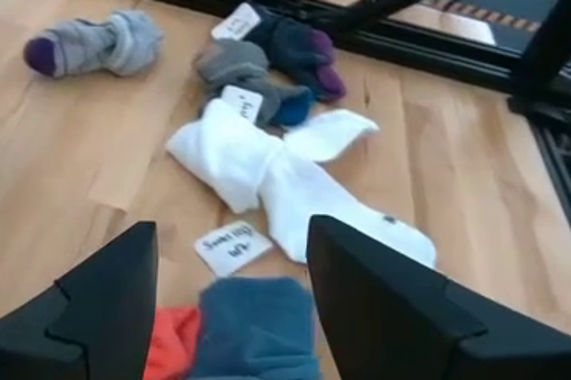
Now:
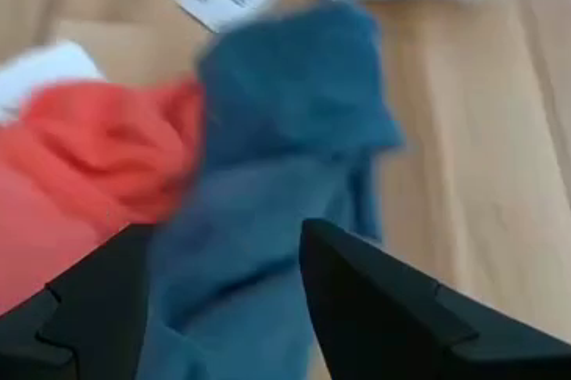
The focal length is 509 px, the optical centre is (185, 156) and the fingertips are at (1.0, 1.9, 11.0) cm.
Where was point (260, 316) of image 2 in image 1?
out of view
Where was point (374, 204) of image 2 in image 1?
out of view
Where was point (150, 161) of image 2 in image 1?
[163, 361]
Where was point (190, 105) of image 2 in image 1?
[191, 324]
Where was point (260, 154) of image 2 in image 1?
[230, 372]
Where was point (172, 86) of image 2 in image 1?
[183, 308]
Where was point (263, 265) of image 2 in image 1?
out of view
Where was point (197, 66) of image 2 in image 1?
[199, 296]
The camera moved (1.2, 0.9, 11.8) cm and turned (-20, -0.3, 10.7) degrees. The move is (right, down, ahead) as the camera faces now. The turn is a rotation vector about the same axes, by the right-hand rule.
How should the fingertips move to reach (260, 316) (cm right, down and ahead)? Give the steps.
In image 1: out of view, so can't triangulate
Depth by eye ≈ 15.2 cm
Right of the camera = (x - centre x) × depth / focal length = (260 - 185) × 15.2 / 509 = 2.2 cm
Down from the camera = (y - centre y) × depth / focal length = (316 - 156) × 15.2 / 509 = 4.8 cm
From the fingertips = (right, down, depth) - fingertips = (2.2, 4.8, 15.2) - (1.0, 1.9, 11.0) = (1.2, 2.9, 4.2) cm
Between the fingers? no
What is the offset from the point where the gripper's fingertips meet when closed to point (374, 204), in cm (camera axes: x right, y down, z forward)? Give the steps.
In image 1: out of view, so can't triangulate
Depth by eye ≈ 16.8 cm
Right of the camera = (x - centre x) × depth / focal length = (374 - 185) × 16.8 / 509 = 6.2 cm
Down from the camera = (y - centre y) × depth / focal length = (204 - 156) × 16.8 / 509 = 1.6 cm
From the fingertips = (right, down, depth) - fingertips = (6.2, 1.6, 16.8) - (1.0, 1.9, 11.0) = (5.2, -0.3, 5.8) cm
Between the fingers? no
